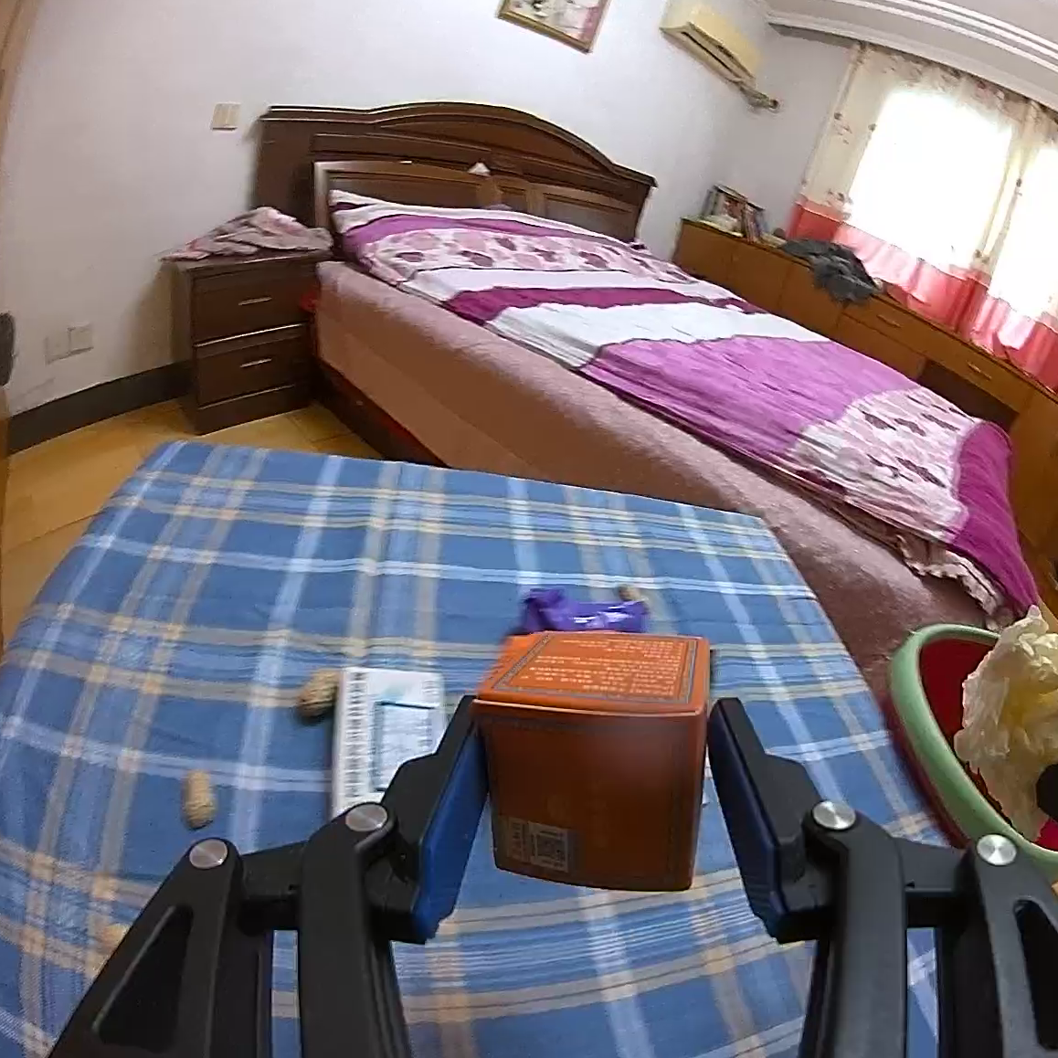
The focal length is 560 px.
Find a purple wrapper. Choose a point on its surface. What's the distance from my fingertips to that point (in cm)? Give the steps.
Where the fingertips would meet: pixel (607, 712), depth: about 13.1 cm
Purple wrapper: pixel (579, 613), depth: about 32.6 cm
Ahead = object depth - fingertip depth = 32.6 - 13.1 = 19.5 cm
Right of the fingertips: about -1.6 cm
Down from the fingertips: about -0.7 cm
Total distance = sqrt(ahead^2 + right^2 + down^2) = sqrt(19.5^2 + (-1.6)^2 + (-0.7)^2) = 19.6 cm
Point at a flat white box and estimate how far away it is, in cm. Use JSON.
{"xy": [387, 721], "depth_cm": 23.3}
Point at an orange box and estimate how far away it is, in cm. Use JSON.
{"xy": [593, 785], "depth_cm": 10.3}
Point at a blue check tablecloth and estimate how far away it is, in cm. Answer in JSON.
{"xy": [250, 556], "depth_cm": 30.8}
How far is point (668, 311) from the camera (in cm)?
157.9
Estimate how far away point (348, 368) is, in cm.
136.3
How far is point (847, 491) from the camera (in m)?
0.80
